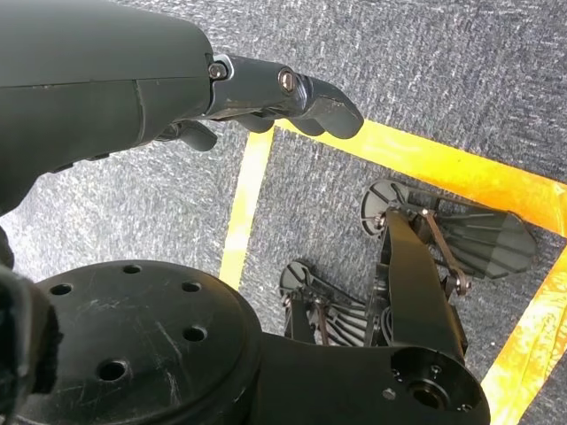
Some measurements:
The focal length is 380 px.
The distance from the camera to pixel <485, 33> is 50 cm.
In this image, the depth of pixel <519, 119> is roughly 50 cm.
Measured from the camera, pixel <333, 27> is 61 cm away.
